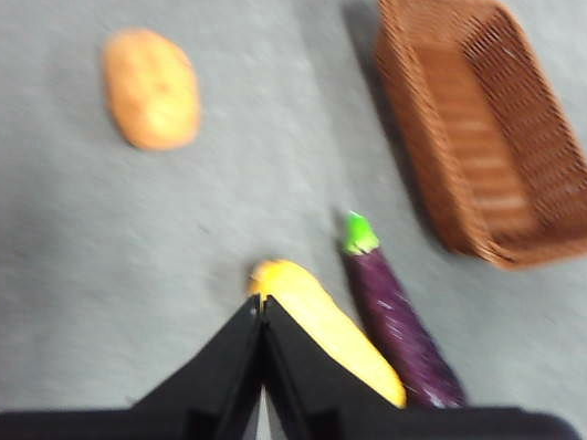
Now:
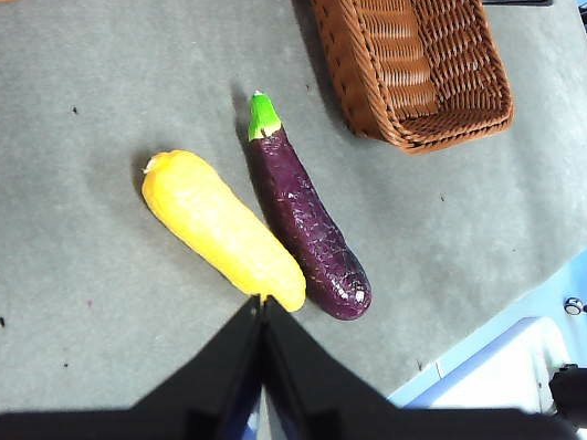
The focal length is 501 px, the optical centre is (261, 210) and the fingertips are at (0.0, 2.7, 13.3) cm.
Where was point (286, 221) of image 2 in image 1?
[383, 330]
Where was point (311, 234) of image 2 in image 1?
[407, 344]
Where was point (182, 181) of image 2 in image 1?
[286, 288]
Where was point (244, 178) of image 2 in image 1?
[344, 289]
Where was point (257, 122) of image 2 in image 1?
[353, 239]
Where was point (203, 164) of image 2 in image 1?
[305, 273]
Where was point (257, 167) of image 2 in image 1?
[355, 280]
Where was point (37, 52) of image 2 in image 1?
[181, 186]
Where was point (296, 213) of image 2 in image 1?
[393, 323]
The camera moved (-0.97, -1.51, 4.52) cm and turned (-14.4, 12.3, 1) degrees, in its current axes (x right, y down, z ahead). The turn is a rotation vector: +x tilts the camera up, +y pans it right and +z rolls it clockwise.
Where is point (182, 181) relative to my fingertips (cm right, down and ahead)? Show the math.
Match in image 1: (286, 288)
Lens distortion: small
Corrected for the turn = (286, 288) rotated by (14.4, -12.3, -1) degrees = (178, 162)
Shift in y = 162 − 181 = -19 px
Pixels from centre = 162 − 210 = -48 px
Depth = (focal length × move down − pixels from centre × move ahead) / shift = (501 × (-1.51) − (-48) × 4.52) / (-19) = (-756.51 − (-216.96)) / (-19) = -539.55 / (-19) = 28.4 cm
Right of the camera = (x − centre x) × depth / focal length = (182 − 261) × 28.4 / 501 = -4.5 cm
Down from the camera = (y − centre y) × depth / focal length = (181 − 210) × 28.4 / 501 = -1.6 cm
Offset = (right, down, depth) − fingertips = (-4.5, -1.6, 28.4) − (0.0, 2.7, 13.3) = (-4.5, -4.3, 15.1) cm
Between the fingers? no
